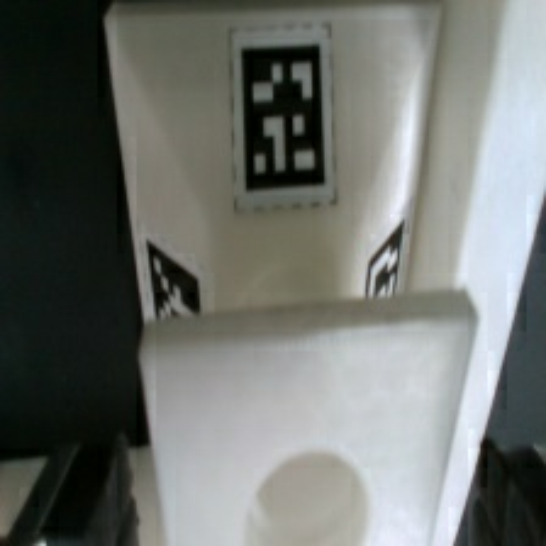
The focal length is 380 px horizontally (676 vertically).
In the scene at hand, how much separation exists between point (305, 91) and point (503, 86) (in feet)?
0.15

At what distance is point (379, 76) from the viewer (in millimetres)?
100

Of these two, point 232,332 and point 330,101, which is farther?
point 330,101

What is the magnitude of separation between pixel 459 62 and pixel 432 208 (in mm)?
24

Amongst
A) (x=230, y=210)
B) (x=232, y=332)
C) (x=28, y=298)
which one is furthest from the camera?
(x=28, y=298)

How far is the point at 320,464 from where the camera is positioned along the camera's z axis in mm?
68

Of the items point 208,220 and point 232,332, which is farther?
point 208,220

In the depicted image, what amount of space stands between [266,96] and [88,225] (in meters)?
0.06

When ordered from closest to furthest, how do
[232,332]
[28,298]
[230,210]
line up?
[232,332]
[230,210]
[28,298]

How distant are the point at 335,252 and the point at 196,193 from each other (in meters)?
0.04

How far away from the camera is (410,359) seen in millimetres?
71

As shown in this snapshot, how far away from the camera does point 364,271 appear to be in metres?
0.11

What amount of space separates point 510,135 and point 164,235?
0.09m

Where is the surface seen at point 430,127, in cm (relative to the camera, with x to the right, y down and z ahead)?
(4.4, -2.3, 11.2)

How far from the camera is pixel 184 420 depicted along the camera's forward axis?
0.196 feet

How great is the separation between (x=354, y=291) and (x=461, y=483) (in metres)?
0.06

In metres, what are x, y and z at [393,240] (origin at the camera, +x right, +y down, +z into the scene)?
(0.034, -0.005, 0.113)

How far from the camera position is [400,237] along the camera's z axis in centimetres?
11.6

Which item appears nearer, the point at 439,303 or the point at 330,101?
the point at 439,303

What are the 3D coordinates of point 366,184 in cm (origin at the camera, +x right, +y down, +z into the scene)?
(2.4, -1.3, 10.2)

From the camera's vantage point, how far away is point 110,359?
13.6 cm

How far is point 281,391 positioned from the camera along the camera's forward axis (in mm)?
70

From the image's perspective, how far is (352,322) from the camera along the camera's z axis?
0.224 ft
